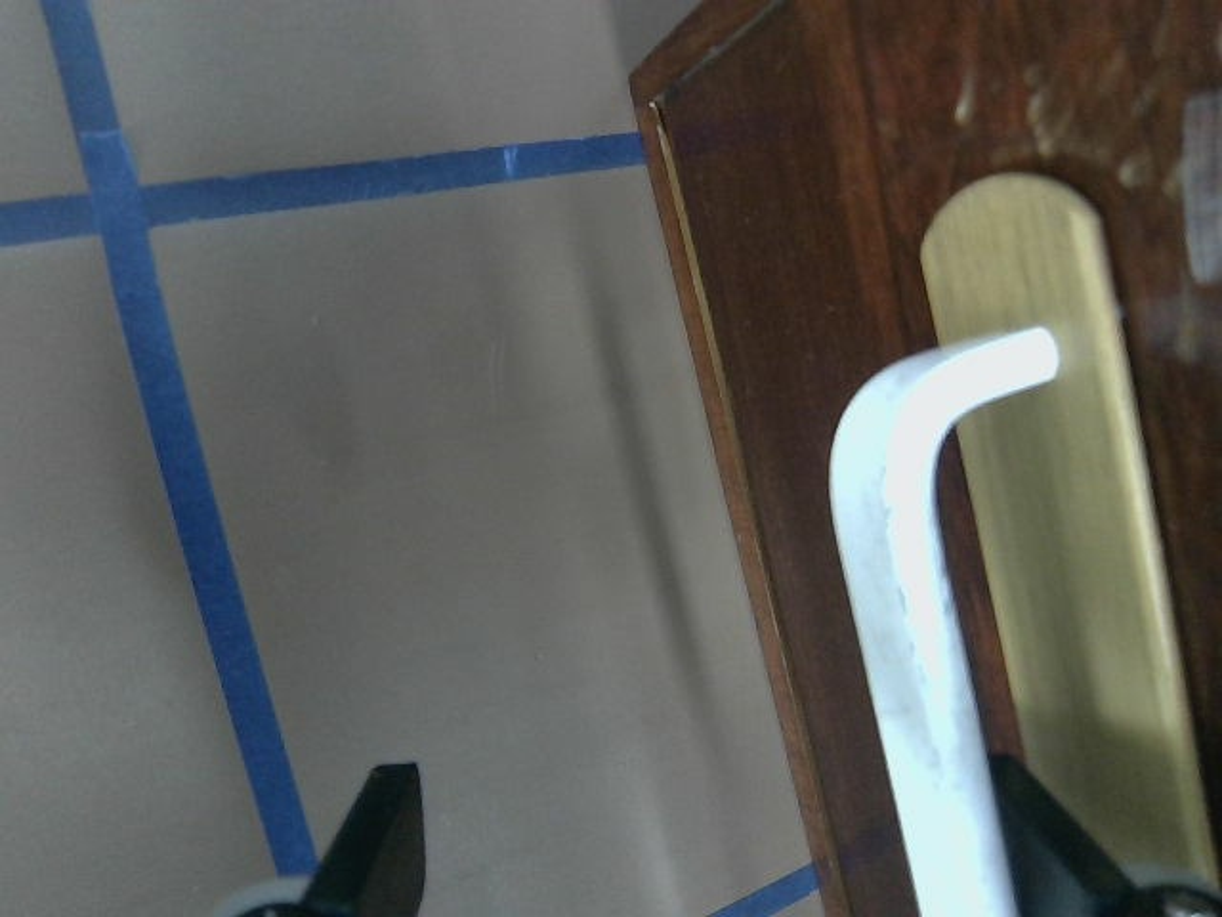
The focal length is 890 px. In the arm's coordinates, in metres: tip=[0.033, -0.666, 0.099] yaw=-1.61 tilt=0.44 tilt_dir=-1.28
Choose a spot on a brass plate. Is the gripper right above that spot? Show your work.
Brass plate: at (1012, 253)
Spot straight below the gripper: (518, 672)
Offset right in the image: about 0.040 m
Offset up in the image: about 0.089 m
Image right, in the arm's axes = (cos(yaw), sin(yaw)) = (cos(-1.61), sin(-1.61)) = (-0.039, -0.999)
Image up, in the arm's axes = (-sin(yaw), cos(yaw)) = (0.999, -0.039)
Move = offset right * image right + offset up * image up = 0.040 * (-0.039, -0.999) + 0.089 * (0.999, -0.039) = (0.087, -0.043) m
New position = tip + move = (0.033, -0.666) + (0.087, -0.043) = (0.120, -0.709) m
Length of the move = sqrt(0.087^2 + (-0.043)^2) = 0.097 m
Lined up (within 0.02 m)? 0.097 >= 0.02, so no
